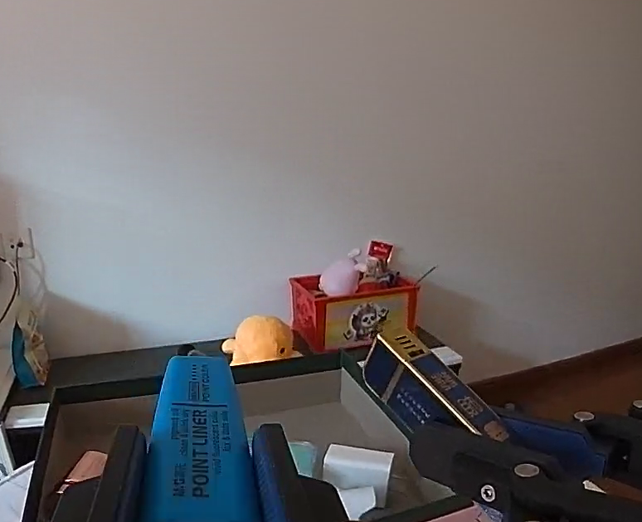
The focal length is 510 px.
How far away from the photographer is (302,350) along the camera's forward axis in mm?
1383

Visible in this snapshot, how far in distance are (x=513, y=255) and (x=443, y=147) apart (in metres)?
0.506

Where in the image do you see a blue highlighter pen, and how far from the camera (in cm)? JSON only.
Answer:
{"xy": [198, 509], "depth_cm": 8.9}

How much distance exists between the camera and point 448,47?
161.2cm

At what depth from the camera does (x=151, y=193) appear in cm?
133.8

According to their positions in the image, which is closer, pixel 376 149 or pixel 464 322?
pixel 376 149

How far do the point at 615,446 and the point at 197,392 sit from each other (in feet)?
0.433

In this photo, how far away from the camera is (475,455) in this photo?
0.438 ft

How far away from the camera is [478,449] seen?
0.134 metres

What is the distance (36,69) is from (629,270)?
253.9 centimetres

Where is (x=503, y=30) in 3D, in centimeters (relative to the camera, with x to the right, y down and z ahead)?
(72.4, -84.9, 169.2)

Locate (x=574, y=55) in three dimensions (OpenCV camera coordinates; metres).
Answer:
(1.111, -0.858, 1.843)

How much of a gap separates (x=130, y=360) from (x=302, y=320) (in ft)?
1.634

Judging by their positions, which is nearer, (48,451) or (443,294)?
(48,451)

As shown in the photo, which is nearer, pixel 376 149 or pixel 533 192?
pixel 376 149

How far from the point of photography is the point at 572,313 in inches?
81.03

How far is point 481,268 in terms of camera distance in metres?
1.804

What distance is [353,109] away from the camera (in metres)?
1.521
